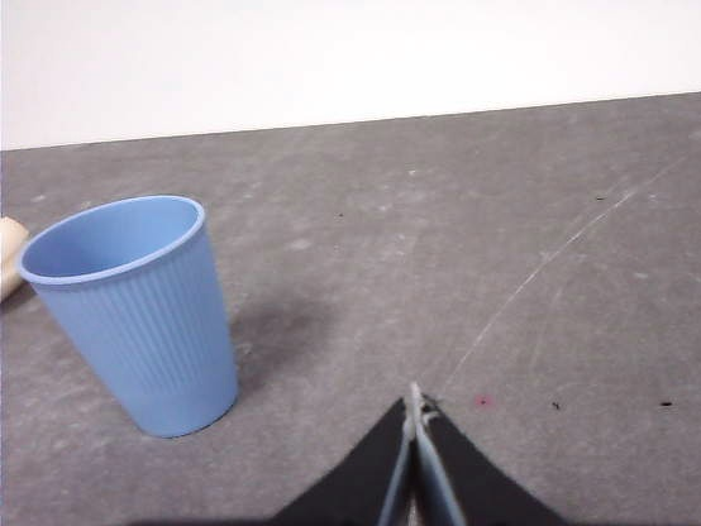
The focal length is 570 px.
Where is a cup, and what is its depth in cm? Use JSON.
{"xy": [122, 272], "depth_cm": 24.4}
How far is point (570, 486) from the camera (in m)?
0.252
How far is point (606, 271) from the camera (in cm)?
38.7
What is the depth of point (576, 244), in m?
0.421
